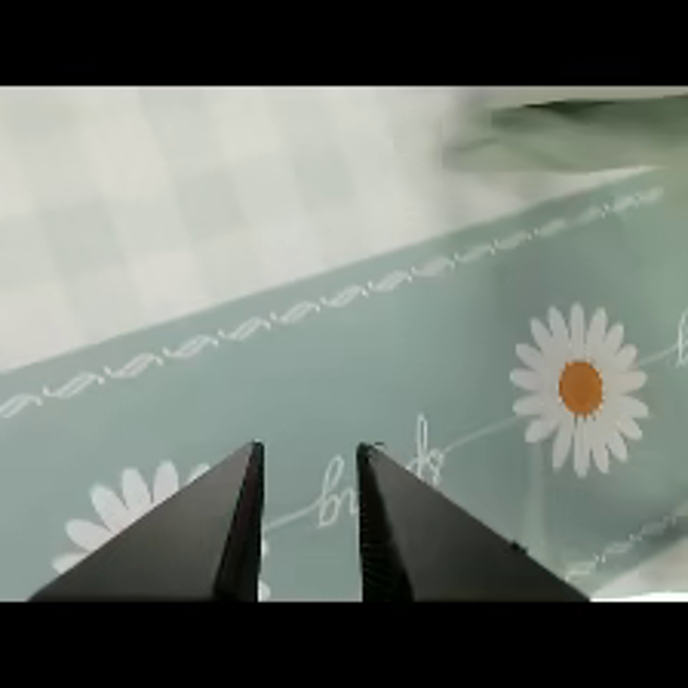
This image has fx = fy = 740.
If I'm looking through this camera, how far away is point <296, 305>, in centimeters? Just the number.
45.6
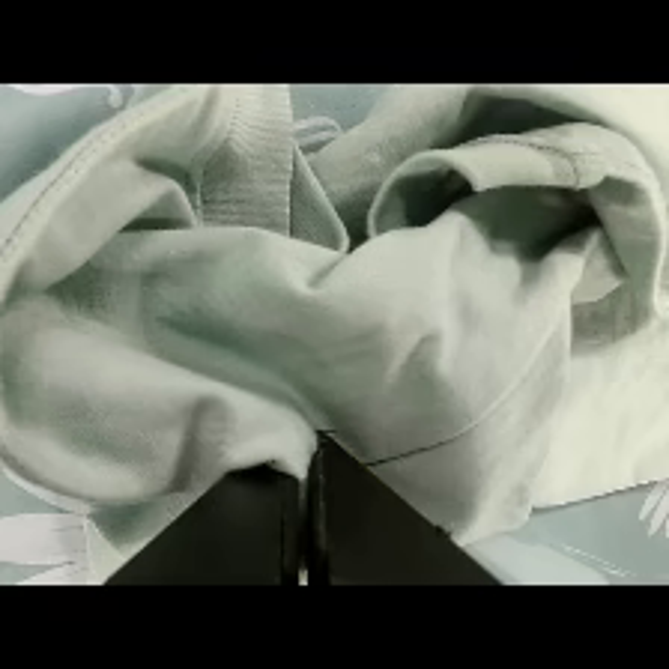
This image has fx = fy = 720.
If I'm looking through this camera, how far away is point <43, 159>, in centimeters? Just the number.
15.8
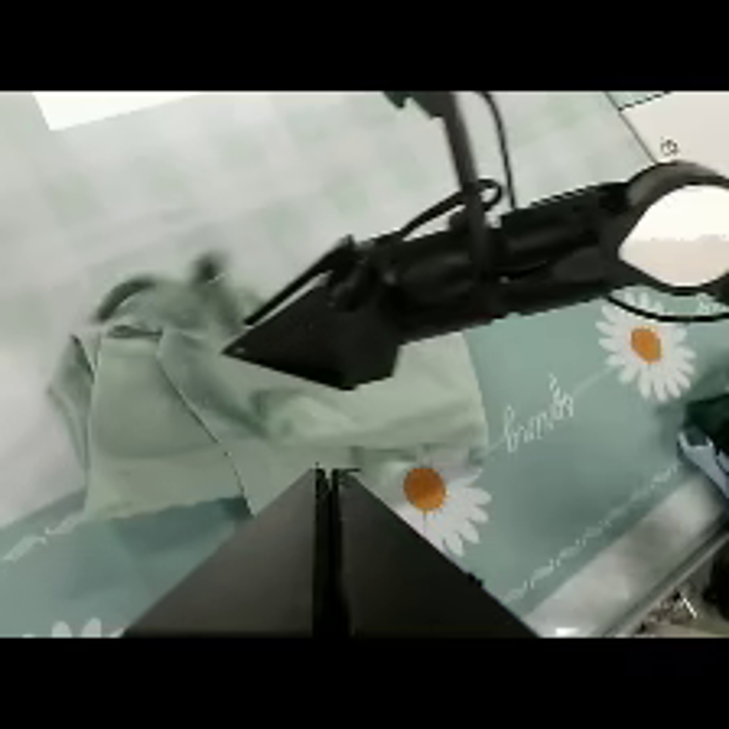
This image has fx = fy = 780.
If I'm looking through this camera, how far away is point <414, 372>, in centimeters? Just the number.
68.2
